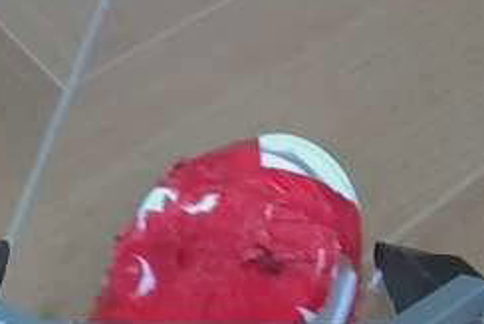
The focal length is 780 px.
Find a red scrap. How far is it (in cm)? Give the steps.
Location: (235, 245)
Edges: (125, 230), (363, 230)
Size in the image = 363 - 125 = 238 px
Real size ≈ 6.8 cm
Distance = focal length · real size / size in the image = 780 · 6.8 / 238 = 22.3 cm
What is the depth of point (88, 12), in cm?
36.9
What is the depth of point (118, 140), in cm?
30.1
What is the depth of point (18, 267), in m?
0.262
